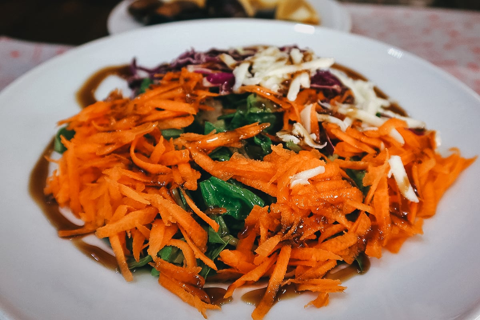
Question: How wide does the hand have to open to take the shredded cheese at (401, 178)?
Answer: ~0.005 m

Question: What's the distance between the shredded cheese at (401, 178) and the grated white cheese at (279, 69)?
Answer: ~0.072 m

